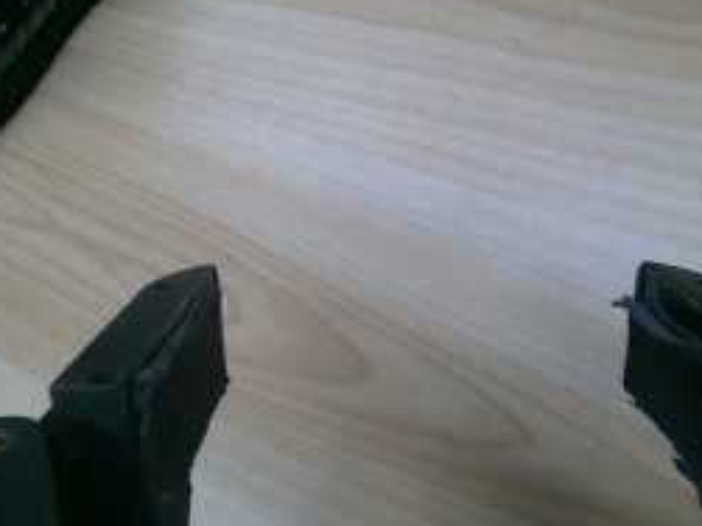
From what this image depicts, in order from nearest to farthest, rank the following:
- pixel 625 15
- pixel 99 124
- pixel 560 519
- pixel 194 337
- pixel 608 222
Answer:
pixel 194 337, pixel 560 519, pixel 608 222, pixel 625 15, pixel 99 124

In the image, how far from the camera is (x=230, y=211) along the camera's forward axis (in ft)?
0.552

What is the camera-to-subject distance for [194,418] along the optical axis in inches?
3.30

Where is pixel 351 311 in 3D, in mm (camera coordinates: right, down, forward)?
(0, 12, 150)

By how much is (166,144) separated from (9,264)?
56 millimetres

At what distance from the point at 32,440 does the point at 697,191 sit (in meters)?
0.147

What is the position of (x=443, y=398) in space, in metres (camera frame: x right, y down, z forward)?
(0.021, 0.031, 0.138)

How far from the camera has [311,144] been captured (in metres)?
0.171

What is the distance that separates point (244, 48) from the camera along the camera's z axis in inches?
7.48

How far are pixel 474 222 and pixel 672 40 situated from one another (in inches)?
3.02

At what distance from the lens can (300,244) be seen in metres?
0.160

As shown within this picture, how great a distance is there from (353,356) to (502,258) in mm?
43

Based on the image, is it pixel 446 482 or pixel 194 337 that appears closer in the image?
pixel 194 337

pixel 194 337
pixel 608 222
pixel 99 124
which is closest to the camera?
pixel 194 337

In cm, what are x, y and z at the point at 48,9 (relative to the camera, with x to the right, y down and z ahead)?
(-9.6, -8.1, 19.6)

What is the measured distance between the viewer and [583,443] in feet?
0.423

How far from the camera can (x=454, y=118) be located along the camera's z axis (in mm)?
166

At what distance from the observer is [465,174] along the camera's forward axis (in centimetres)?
15.8

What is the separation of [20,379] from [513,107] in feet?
0.490

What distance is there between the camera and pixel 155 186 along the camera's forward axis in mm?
177

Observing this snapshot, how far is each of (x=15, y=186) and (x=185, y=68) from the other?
2.47 inches

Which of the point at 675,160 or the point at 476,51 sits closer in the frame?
the point at 675,160

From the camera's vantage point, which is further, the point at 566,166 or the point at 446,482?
the point at 566,166
